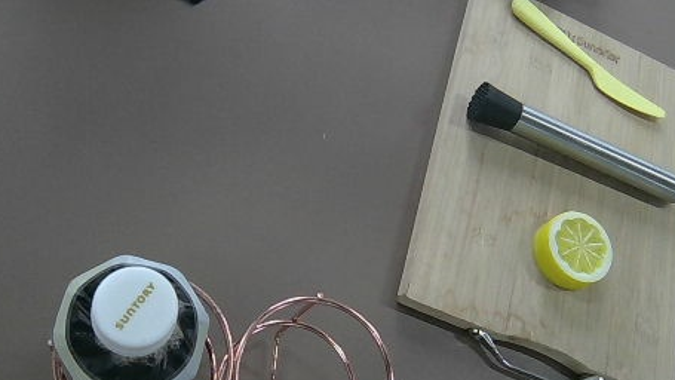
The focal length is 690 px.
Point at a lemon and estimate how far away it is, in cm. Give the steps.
Location: (573, 244)
Edges: (556, 217), (589, 284)
Apparent size = √((589 − 556)² + (284 − 217)²) = 75 px
True size ≈ 5.7 cm
Depth = focal length × true size ÷ apparent size = 690 × 5.7 ÷ 75 = 52.4 cm
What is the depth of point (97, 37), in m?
0.516
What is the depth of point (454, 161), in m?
0.558
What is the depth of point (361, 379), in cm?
49.1
